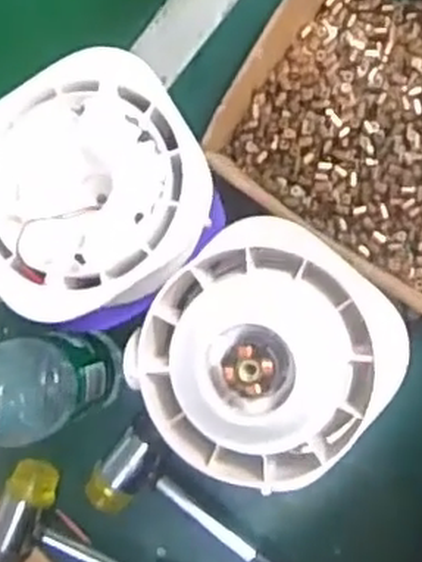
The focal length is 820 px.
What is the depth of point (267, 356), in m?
0.41
